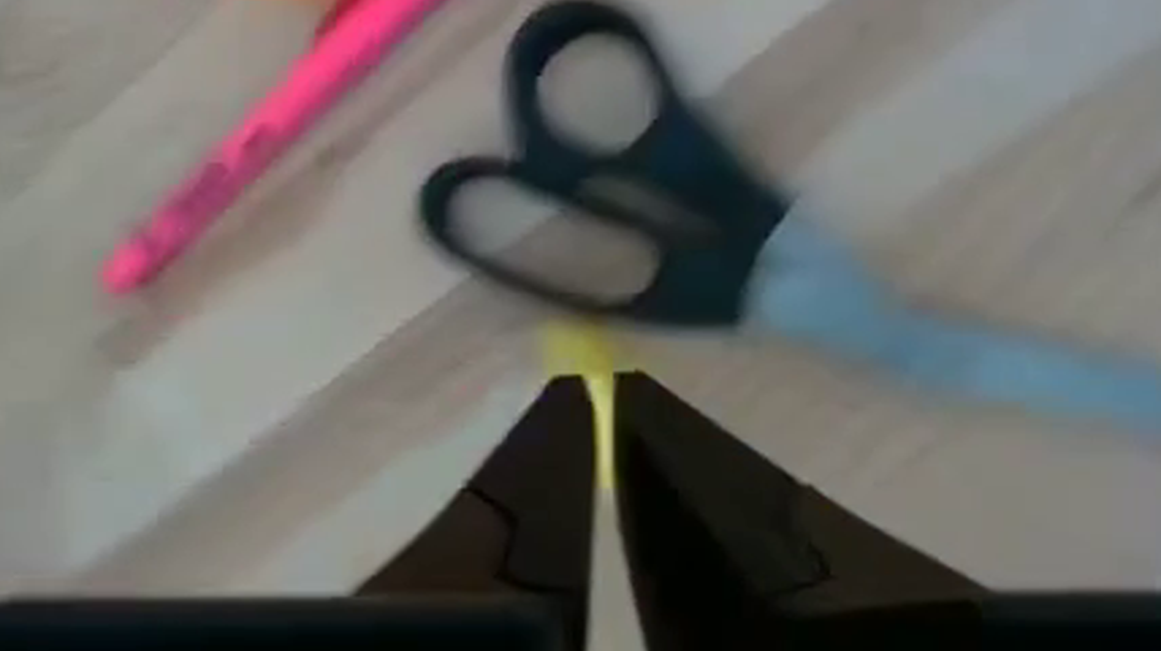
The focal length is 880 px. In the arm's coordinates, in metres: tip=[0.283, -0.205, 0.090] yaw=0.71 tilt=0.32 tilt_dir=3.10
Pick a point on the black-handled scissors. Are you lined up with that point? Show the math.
Black-handled scissors: at (627, 226)
Going straight down, the gripper lands at: (658, 273)
Gap right in the picture ≈ -0.007 m
Gap up in the picture ≈ 0.010 m
Picture right, in the arm's axes = (cos(yaw), sin(yaw)) = (cos(0.71), sin(0.71)) = (0.758, 0.652)
Picture up, in the arm's axes = (-sin(yaw), cos(yaw)) = (-0.652, 0.758)
Move = gap right × picture right + gap up × picture up = -0.007 × (0.758, 0.652) + 0.010 × (-0.652, 0.758) = (-0.012, 0.003) m
New position = tip + move = (0.283, -0.205) + (-0.012, 0.003) = (0.271, -0.202) m
Length of the move = √((-0.012)² + 0.003²) = 0.012 m
Lined up (within 0.02 m)? 0.012 < 0.02, so yes
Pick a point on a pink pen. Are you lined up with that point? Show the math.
Pink pen: at (302, 93)
Going straight down, the gripper lands at: (658, 273)
Gap right in the picture ≈ -0.091 m
Gap up in the picture ≈ 0.043 m
Picture right, in the arm's axes = (cos(yaw), sin(yaw)) = (cos(0.71), sin(0.71)) = (0.758, 0.652)
Picture up, in the arm's axes = (-sin(yaw), cos(yaw)) = (-0.652, 0.758)
Move = gap right × picture right + gap up × picture up = -0.091 × (0.758, 0.652) + 0.043 × (-0.652, 0.758) = (-0.097, -0.027) m
New position = tip + move = (0.283, -0.205) + (-0.097, -0.027) = (0.186, -0.232) m
Length of the move = √((-0.097)² + (-0.027)²) = 0.101 m
Lined up (within 0.02 m)? 0.101 ≥ 0.02, so no
